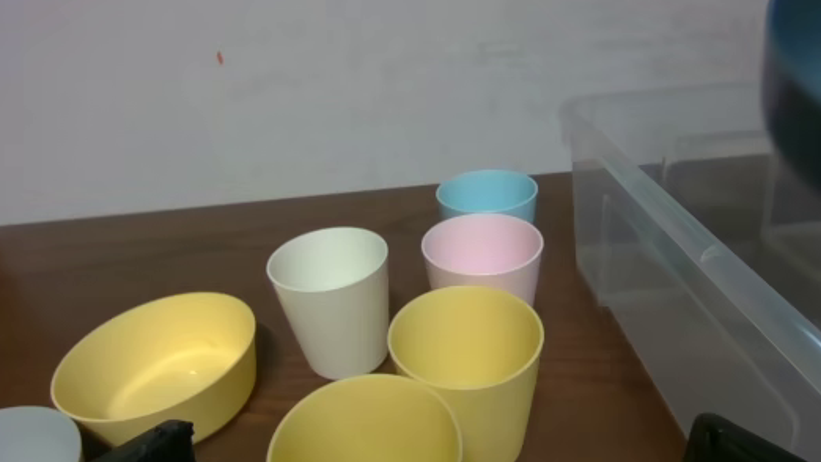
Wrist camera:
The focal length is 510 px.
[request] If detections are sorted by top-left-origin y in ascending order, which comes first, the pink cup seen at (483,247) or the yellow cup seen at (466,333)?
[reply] the pink cup
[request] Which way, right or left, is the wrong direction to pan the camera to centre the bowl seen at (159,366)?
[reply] right
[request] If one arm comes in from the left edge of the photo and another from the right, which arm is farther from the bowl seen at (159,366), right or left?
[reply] right
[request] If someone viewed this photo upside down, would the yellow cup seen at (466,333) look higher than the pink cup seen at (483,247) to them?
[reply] yes
